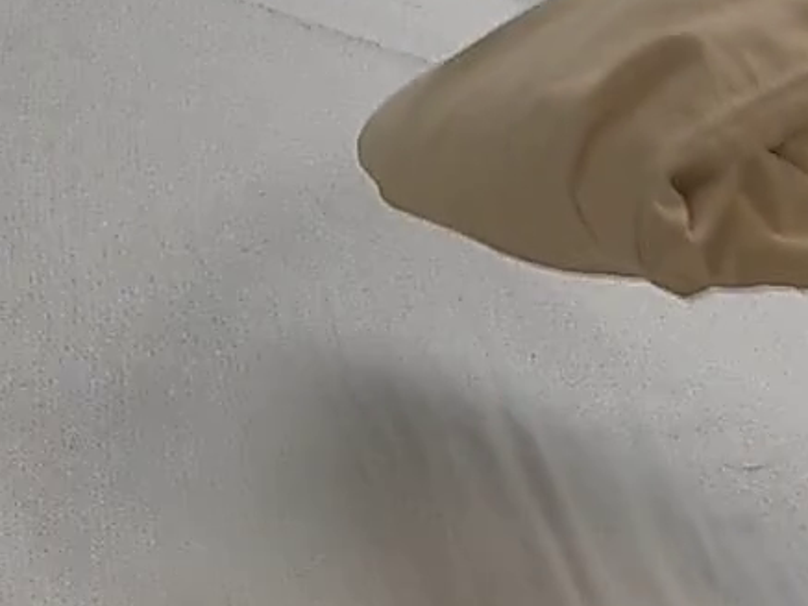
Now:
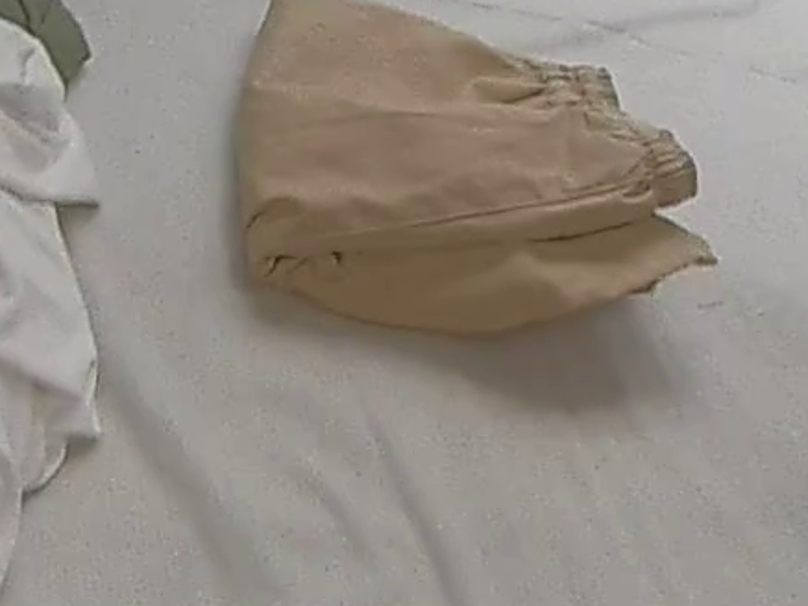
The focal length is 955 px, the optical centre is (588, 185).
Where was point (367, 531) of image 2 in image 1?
out of view
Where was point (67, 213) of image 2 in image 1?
out of view
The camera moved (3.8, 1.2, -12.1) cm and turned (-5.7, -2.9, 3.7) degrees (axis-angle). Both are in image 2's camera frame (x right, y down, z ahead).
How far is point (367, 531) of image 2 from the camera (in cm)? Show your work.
In image 1: out of view, so can't triangulate
Depth: about 36.3 cm
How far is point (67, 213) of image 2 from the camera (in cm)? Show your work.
In image 1: out of view, so can't triangulate
Depth: about 39.5 cm
